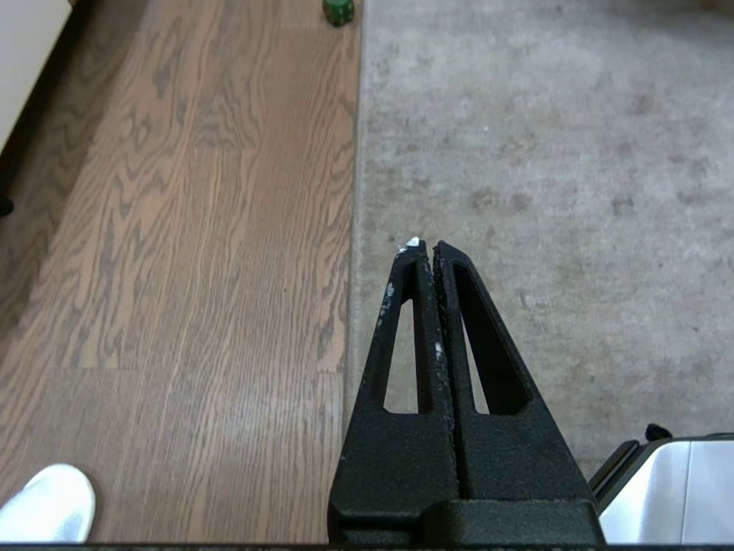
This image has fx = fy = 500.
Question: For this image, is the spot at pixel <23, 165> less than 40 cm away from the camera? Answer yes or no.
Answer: no

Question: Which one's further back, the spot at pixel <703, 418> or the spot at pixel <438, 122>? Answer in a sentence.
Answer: Of the spot at pixel <703, 418> and the spot at pixel <438, 122>, the one sitting further away is the spot at pixel <438, 122>.

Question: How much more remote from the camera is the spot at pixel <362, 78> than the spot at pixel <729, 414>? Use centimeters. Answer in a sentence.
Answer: In this image, the spot at pixel <362, 78> is behind the spot at pixel <729, 414> by roughly 28.0 cm.

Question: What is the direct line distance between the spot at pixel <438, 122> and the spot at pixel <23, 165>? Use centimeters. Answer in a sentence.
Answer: From the spot at pixel <438, 122> to the spot at pixel <23, 165> it is 70.6 cm.

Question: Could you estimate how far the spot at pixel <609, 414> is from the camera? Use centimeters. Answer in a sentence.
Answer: The distance between the camera and the spot at pixel <609, 414> comes out to 63.8 cm.

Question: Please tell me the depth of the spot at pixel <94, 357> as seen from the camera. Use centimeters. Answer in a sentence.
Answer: The distance between the lens and the spot at pixel <94, 357> is 72.5 cm.

